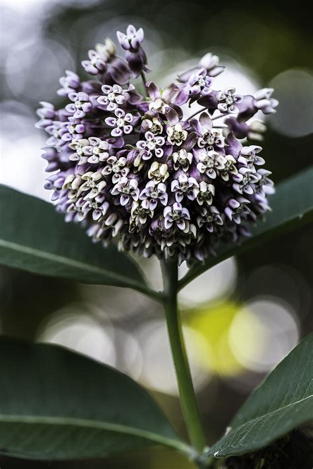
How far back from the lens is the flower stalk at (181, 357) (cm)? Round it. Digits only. 24
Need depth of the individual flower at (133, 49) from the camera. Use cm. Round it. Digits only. 24
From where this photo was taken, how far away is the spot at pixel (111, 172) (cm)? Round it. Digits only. 22
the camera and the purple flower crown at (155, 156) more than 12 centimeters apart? yes
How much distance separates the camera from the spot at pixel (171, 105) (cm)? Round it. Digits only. 22
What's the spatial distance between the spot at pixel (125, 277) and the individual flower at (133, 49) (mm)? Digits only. 74
